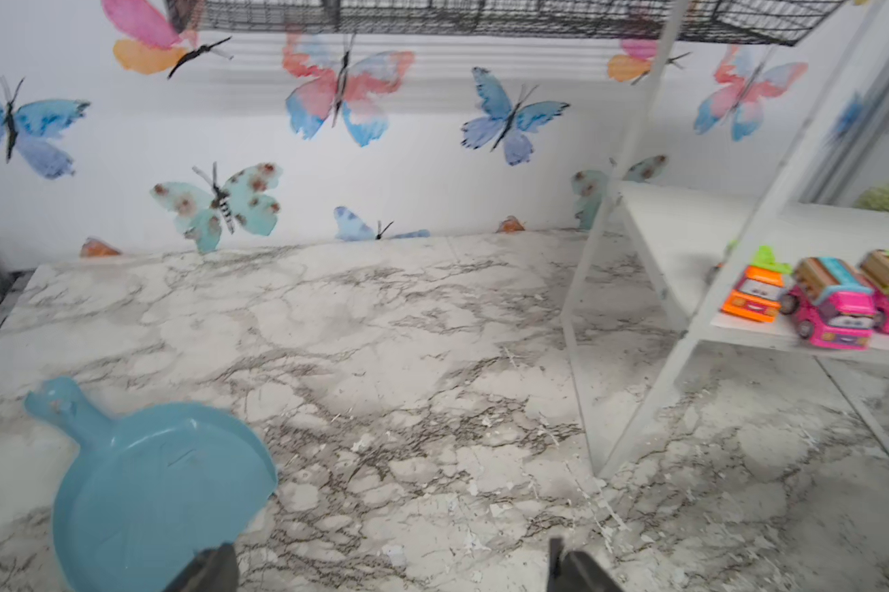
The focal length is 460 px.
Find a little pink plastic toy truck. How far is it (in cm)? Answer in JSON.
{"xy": [830, 298], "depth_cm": 26.3}
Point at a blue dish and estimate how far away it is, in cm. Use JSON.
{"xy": [172, 477], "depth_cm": 35.4}
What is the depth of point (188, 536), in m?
0.33
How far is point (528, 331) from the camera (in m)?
0.51
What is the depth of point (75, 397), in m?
0.36
